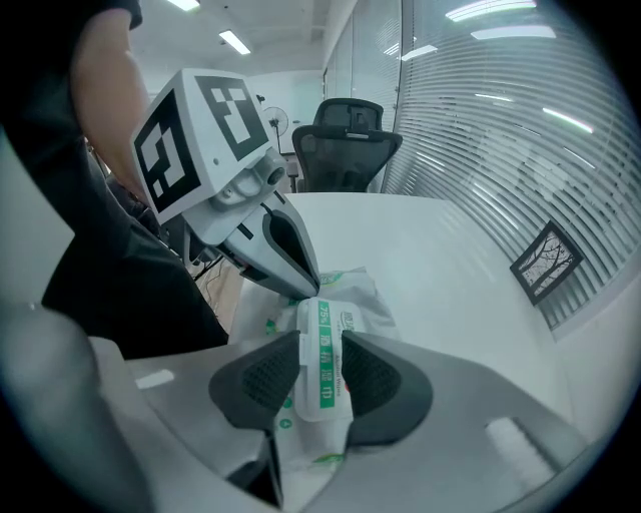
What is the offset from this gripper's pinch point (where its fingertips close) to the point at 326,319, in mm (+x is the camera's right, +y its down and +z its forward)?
(11, 5, 26)

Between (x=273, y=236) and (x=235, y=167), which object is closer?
(x=235, y=167)

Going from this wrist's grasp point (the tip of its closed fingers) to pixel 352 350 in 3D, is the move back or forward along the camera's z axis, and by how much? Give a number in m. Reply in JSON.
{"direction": "back", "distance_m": 0.019}

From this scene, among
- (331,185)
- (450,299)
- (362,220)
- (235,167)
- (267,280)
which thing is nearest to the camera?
(235,167)

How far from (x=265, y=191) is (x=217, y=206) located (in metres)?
0.04

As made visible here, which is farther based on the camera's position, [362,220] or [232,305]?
[232,305]

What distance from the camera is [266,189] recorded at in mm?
112

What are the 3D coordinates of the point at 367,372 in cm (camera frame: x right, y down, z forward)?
(2.5, 6.3, 6.8)

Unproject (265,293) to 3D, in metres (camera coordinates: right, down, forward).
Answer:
(-0.074, 0.050, 0.192)

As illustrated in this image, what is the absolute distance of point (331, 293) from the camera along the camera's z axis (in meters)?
0.15

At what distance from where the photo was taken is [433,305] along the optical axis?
179 mm

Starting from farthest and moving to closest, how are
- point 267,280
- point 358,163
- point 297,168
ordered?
point 297,168, point 358,163, point 267,280

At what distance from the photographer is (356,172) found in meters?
0.75

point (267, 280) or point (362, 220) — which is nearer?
point (267, 280)

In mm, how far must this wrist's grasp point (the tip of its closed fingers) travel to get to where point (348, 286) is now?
64

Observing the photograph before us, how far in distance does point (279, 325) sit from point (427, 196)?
77.2 centimetres

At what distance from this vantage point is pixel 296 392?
9.3cm

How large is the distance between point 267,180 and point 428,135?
796mm

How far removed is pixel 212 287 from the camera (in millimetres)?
1164

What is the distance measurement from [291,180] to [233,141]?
110.8 centimetres

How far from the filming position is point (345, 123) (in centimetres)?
50.6

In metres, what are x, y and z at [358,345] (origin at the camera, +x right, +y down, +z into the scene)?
(0.022, 0.053, 0.082)

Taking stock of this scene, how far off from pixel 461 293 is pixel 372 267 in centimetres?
15.6

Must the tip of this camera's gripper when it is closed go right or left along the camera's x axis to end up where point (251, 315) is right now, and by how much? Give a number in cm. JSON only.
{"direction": "left", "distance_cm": 7.8}

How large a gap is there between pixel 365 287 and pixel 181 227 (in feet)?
0.53

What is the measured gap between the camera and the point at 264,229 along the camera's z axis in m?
0.12

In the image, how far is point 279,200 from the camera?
0.478 feet
